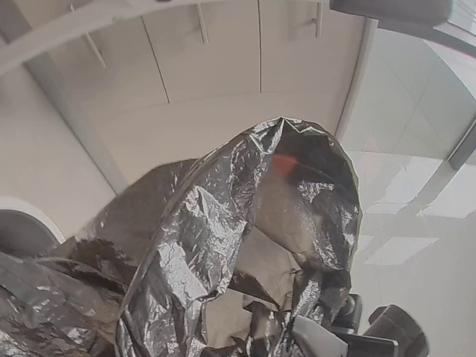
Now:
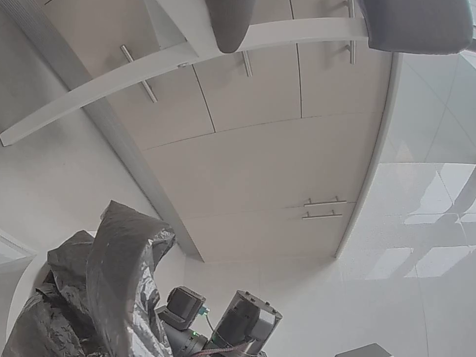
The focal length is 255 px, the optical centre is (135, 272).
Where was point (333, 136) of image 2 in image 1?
[293, 112]
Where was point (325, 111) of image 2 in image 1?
[285, 86]
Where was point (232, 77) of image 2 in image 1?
[187, 43]
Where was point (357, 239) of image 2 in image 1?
hidden
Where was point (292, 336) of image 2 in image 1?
hidden
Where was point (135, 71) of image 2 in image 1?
[68, 27]
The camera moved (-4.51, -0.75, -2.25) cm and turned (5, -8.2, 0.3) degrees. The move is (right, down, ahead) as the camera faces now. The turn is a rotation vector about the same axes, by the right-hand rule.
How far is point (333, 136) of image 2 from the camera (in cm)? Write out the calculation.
Match in image 1: (293, 112)
Lens distortion: too large to triangulate
Depth by eye ≈ 50.4 cm
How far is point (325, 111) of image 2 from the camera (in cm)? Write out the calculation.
Match in image 1: (285, 86)
Lens distortion: too large to triangulate
Depth by eye ≈ 45.2 cm
